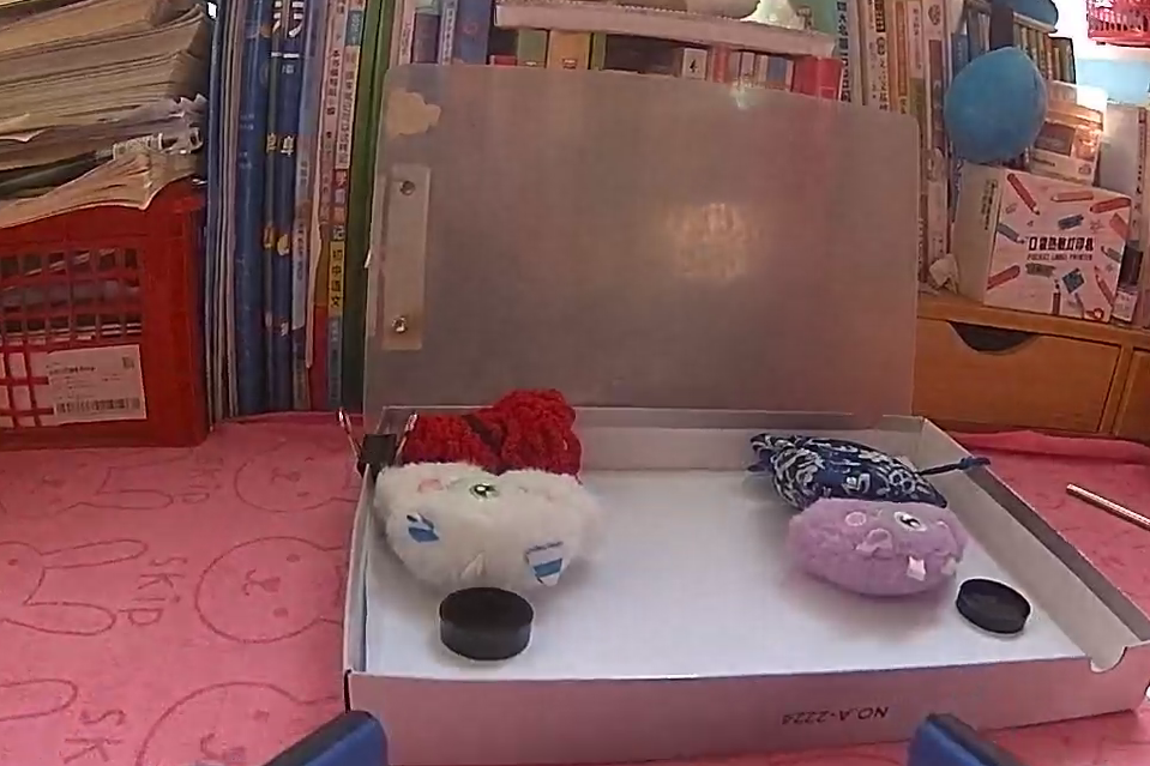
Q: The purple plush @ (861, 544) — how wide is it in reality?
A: 41 mm or so.
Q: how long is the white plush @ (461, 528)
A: Somewhere around 84 mm.
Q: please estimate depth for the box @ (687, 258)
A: 494 mm or so.
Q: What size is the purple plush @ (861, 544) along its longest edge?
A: Looks like 74 mm.
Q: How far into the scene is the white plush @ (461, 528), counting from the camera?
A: Somewhere near 326 mm.
